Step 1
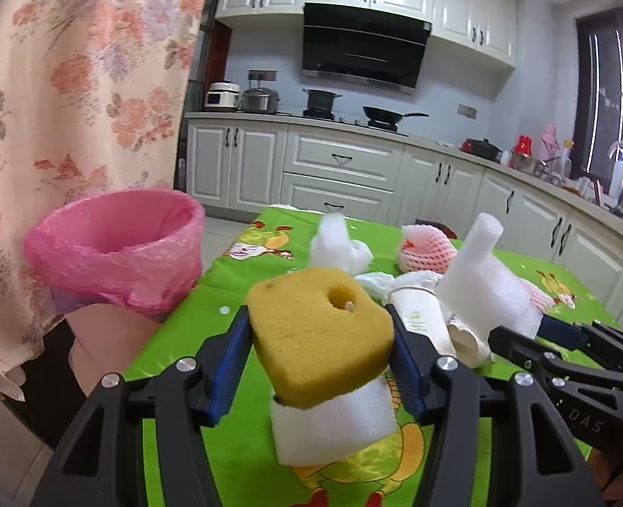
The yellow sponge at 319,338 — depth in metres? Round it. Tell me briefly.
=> The camera is 0.10 m from the yellow sponge at 319,338.
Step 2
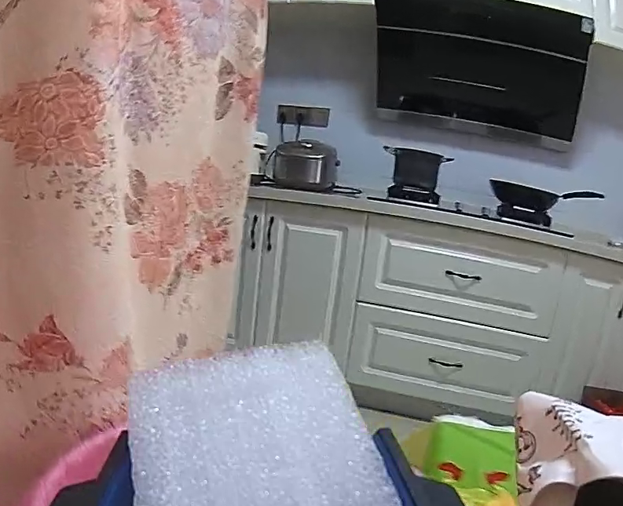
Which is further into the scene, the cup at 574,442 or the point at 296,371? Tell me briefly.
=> The farther one is the cup at 574,442.
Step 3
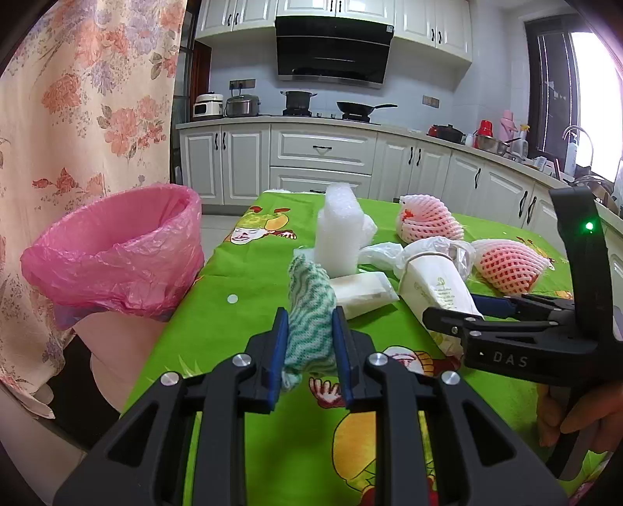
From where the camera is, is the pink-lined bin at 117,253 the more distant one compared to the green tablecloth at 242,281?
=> No
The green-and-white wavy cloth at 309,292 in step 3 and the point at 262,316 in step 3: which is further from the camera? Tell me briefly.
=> The point at 262,316 in step 3 lies farther out.
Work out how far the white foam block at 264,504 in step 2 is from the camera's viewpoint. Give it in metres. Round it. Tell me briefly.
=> 0.08 m from the camera.
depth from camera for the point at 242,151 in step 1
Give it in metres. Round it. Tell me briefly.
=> It's 1.72 m away.
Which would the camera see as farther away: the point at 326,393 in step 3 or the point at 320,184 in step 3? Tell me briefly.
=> The point at 320,184 in step 3 is the farther one.
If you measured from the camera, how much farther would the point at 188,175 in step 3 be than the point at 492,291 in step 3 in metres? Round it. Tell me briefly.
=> My estimate is 1.45 m.
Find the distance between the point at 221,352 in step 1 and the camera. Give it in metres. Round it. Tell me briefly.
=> 0.08 m, roughly.
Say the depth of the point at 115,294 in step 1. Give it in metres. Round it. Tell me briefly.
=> Its depth is about 0.19 m.
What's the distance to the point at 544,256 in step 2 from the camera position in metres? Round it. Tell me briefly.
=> About 1.57 m.
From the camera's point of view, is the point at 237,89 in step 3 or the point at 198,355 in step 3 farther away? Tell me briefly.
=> The farther one is the point at 237,89 in step 3.
